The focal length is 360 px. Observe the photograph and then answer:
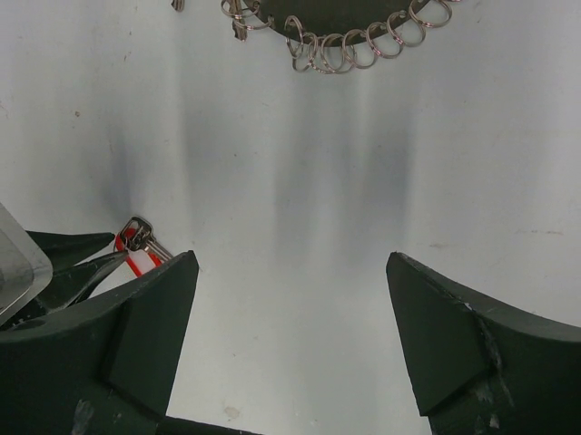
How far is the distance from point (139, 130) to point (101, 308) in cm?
19.4

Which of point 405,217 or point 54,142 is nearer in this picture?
point 405,217

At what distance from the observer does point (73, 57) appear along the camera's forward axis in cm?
25.0

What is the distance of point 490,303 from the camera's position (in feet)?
0.294

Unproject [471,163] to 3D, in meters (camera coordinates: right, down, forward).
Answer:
(0.103, -0.033, 0.205)

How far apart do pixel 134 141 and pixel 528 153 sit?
0.253m

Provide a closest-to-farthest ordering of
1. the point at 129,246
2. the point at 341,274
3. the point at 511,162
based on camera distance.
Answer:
1. the point at 511,162
2. the point at 341,274
3. the point at 129,246

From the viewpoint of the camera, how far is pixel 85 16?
0.792 feet

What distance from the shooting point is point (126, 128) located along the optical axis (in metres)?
0.252

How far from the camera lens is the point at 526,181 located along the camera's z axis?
0.200m

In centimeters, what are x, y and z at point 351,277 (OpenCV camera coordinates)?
(3.8, 3.9, 23.6)

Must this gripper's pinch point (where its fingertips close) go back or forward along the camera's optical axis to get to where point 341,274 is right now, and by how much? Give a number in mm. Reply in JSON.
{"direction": "forward", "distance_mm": 88}

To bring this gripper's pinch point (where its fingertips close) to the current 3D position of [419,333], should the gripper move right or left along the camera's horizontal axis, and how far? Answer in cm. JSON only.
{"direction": "right", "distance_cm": 4.1}

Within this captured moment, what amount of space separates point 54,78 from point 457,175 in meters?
0.286

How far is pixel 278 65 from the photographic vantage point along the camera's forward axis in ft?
0.718

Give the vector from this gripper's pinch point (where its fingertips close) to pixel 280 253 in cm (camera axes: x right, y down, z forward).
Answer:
(-0.9, 0.6, 9.5)

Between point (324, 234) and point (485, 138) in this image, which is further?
point (324, 234)

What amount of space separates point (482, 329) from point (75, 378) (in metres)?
0.082

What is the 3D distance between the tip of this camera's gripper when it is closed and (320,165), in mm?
93

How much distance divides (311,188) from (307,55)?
0.264 feet

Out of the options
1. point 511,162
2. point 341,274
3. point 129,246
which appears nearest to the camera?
point 511,162

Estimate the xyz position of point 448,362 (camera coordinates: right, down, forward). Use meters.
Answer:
(0.040, 0.037, 0.091)

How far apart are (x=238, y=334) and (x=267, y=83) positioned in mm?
179

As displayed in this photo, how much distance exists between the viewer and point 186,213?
255 mm

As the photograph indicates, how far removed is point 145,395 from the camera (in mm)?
98

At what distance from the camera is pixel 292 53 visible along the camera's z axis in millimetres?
214
